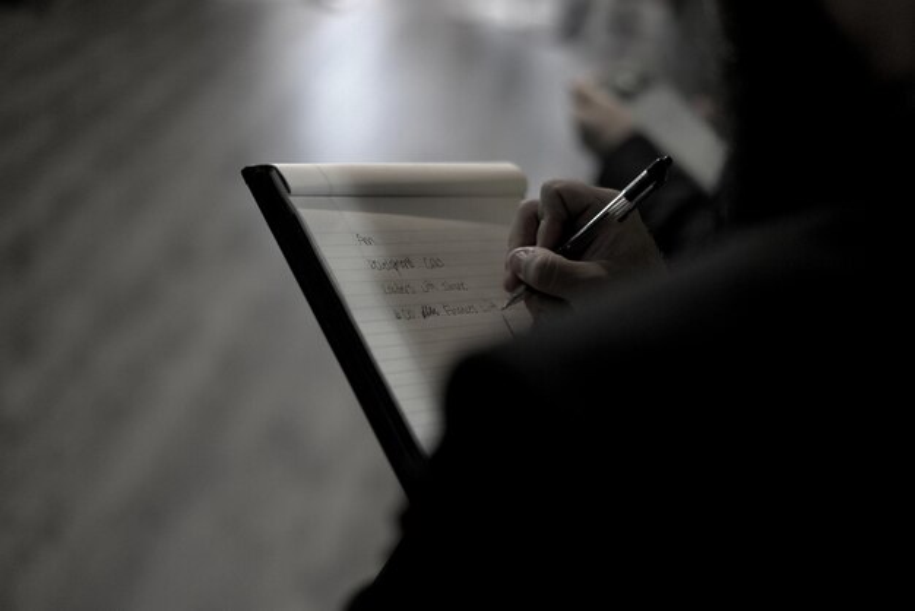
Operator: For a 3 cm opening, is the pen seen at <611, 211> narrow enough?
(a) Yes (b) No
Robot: a
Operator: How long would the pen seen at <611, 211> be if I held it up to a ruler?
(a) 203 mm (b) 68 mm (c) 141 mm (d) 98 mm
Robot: c
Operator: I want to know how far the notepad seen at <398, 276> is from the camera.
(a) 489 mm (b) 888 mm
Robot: b
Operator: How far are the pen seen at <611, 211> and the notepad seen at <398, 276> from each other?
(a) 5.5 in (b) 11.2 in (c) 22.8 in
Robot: a
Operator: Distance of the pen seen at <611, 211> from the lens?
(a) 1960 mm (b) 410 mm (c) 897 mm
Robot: c
